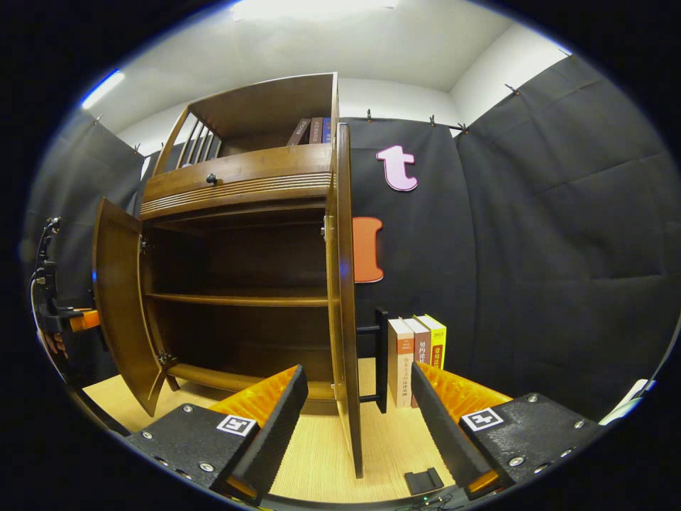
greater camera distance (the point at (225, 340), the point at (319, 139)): The point at (225, 340)
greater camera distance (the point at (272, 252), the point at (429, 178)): The point at (429, 178)
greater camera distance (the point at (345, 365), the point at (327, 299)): The point at (327, 299)
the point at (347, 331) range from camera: 0.161 meters
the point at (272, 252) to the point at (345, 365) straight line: 0.736 meters
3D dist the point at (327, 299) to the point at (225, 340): 0.696 meters
